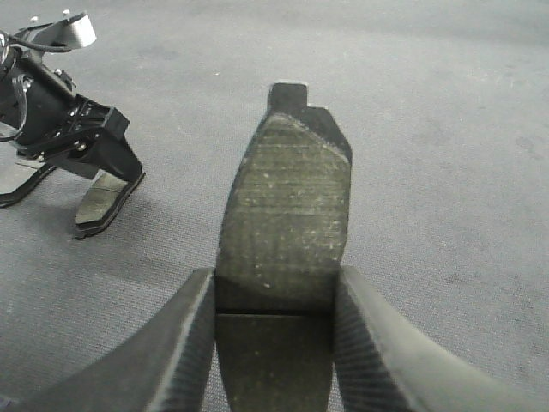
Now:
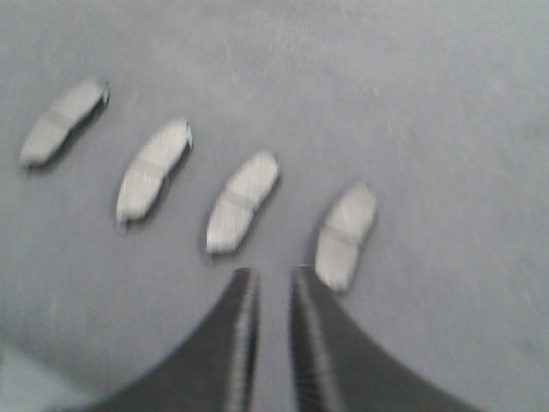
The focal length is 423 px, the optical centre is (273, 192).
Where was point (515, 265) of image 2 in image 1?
[427, 223]
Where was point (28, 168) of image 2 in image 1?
out of view
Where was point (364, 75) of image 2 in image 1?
hidden
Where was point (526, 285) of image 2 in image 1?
[439, 235]
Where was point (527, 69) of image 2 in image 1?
[408, 105]
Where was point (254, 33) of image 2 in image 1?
[194, 103]
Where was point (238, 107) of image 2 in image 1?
[183, 148]
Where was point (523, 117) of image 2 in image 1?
[412, 132]
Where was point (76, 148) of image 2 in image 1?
[40, 187]
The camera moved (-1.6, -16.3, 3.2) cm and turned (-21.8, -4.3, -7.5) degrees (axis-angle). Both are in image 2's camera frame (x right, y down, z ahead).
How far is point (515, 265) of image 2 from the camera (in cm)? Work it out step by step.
In image 1: (427, 223)
Lens distortion: small
Corrected for the turn = (427, 223) rotated by (21.8, 4.3, 7.5) degrees = (476, 81)
Shift in y = 81 - 265 = -184 px
Pixels from centre = 81 - 192 = -111 px
Depth = (focal length * move down - pixels from centre * move ahead) / shift = (423 * (-16.3) - (-111) * 3.2) / (-184) = (-6894.9 - (-355.2)) / (-184) = -6539.7 / (-184) = 35.5 cm
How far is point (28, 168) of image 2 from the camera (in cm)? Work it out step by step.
In image 1: out of view, so can't triangulate
Estimated depth ≈ 38.5 cm
